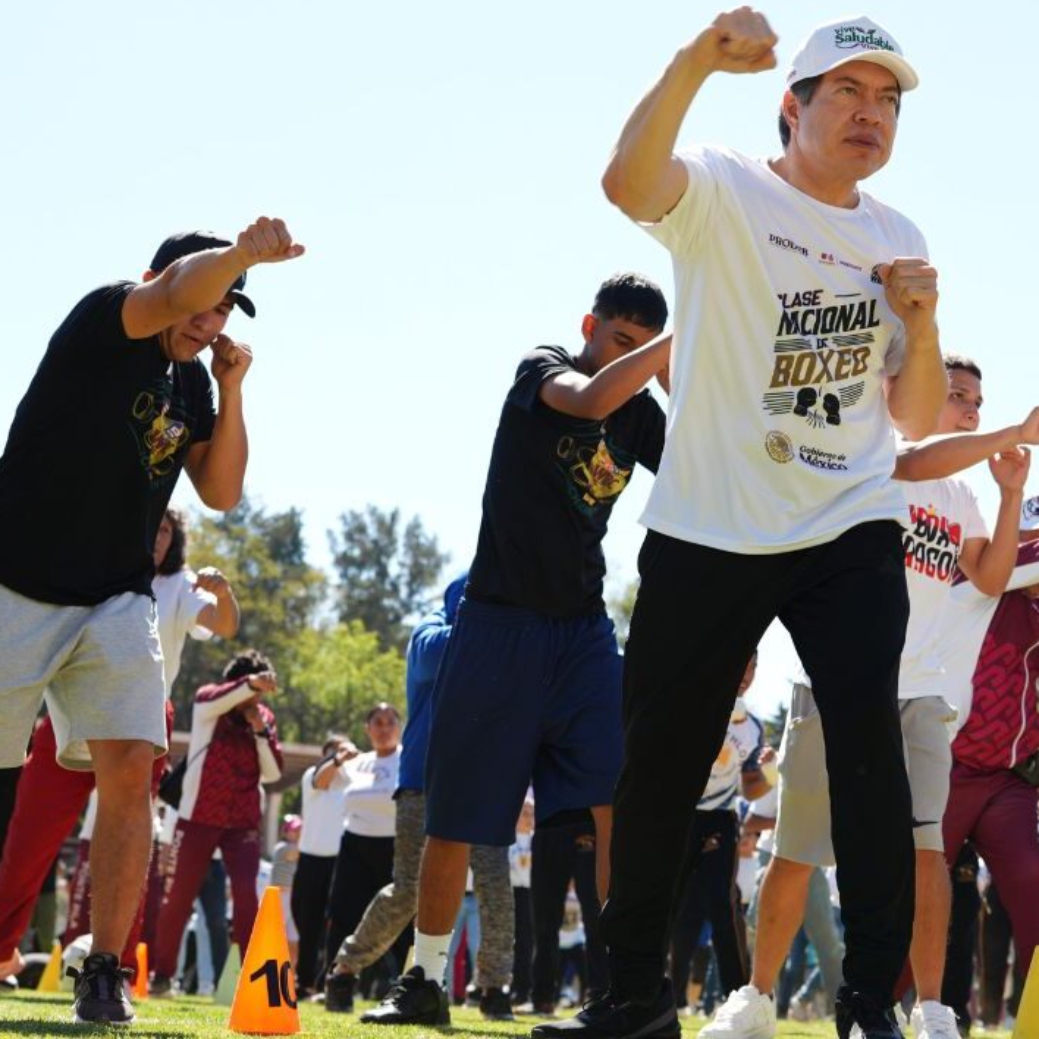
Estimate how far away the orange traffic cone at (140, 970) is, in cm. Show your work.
Edges: (143, 941), (140, 998)
True size ~ 36.6 cm
Size in the image = sqrt((143 - 140)**2 + (998 - 941)**2) = 57 px
Focal length ~ 1840 px
Distance from the camera = focal length * true size / size in the image = 1840 * 36.6 / 57 = 1181.5 cm
